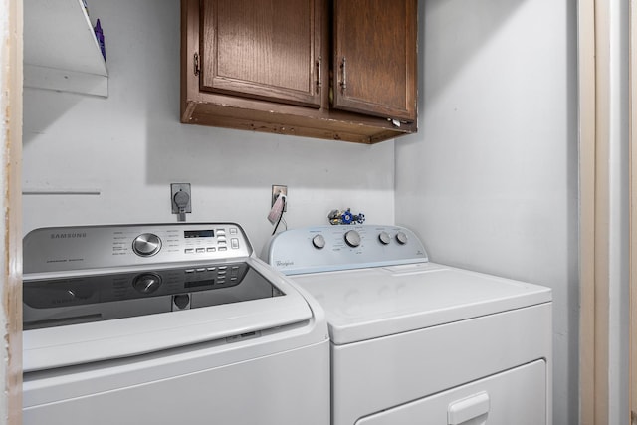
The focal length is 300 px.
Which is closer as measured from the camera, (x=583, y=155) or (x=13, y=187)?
(x=13, y=187)

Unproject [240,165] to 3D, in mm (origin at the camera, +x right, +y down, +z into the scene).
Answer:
(-339, -203, 1298)

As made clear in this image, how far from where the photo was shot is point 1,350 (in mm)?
285

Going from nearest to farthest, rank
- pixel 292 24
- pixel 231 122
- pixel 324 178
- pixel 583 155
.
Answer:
pixel 583 155 → pixel 292 24 → pixel 231 122 → pixel 324 178

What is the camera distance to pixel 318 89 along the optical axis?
1.10m

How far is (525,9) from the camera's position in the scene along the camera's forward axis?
1.06 meters

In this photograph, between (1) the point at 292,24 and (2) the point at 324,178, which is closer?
(1) the point at 292,24

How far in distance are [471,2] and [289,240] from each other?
124 centimetres

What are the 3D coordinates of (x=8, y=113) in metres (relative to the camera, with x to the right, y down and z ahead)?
(-0.31, -0.10, 0.30)

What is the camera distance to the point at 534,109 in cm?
104

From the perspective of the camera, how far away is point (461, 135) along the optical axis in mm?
1285

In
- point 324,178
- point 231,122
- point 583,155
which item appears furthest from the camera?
point 324,178

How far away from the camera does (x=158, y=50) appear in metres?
1.16

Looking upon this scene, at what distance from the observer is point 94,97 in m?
1.07

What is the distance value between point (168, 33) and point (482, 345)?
59.8 inches

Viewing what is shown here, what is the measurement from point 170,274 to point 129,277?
104 mm

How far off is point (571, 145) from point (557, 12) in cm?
44

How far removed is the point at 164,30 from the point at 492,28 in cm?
128

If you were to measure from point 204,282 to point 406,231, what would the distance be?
0.94 meters

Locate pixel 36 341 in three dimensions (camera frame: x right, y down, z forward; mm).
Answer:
(-405, 186, 429)

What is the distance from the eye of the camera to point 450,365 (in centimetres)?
73

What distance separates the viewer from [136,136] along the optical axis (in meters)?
1.13

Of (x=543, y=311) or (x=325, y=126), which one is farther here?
(x=325, y=126)
